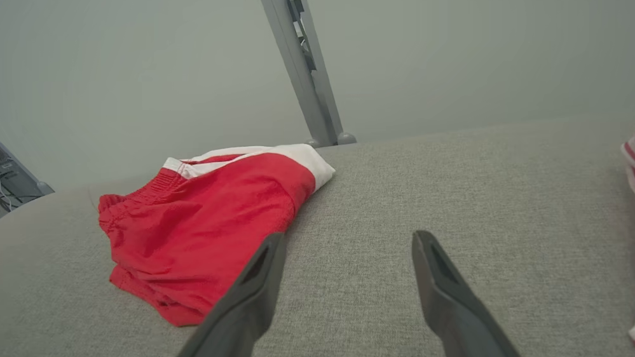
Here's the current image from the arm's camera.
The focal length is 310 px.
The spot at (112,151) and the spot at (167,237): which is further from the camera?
The spot at (112,151) is further.
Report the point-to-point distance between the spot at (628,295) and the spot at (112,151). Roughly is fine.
Estimated: 39 in.
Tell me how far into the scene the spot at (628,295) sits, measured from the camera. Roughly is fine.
Roughly 5 in.
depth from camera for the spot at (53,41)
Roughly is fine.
It's about 28 in away.
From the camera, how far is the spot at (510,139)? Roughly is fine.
I'd estimate 11 in.
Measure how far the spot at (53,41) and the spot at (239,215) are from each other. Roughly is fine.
Roughly 29 in in a straight line.
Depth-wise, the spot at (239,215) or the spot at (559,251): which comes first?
The spot at (559,251) sits closer.
